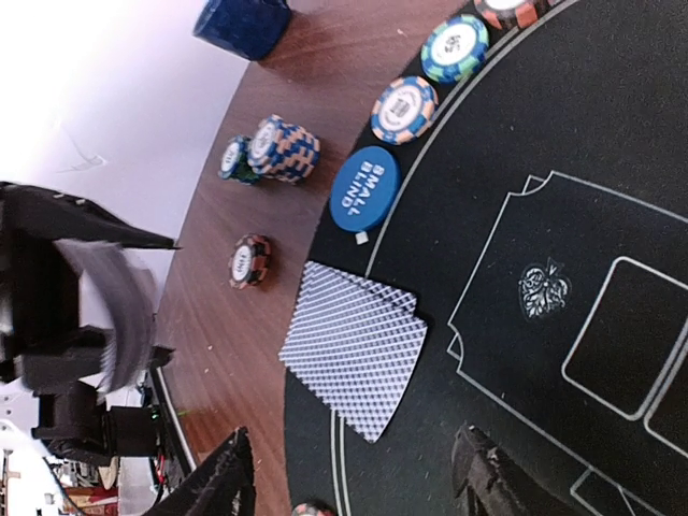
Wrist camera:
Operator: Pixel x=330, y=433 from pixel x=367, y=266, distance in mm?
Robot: About 91 mm
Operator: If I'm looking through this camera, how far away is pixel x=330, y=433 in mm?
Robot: About 177 mm
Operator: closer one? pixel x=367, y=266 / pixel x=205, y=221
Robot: Pixel x=367, y=266
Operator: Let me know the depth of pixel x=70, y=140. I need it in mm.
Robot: About 369 mm
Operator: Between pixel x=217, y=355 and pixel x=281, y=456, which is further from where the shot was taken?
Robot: Pixel x=217, y=355
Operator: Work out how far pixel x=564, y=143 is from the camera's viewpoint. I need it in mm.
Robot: About 120 mm
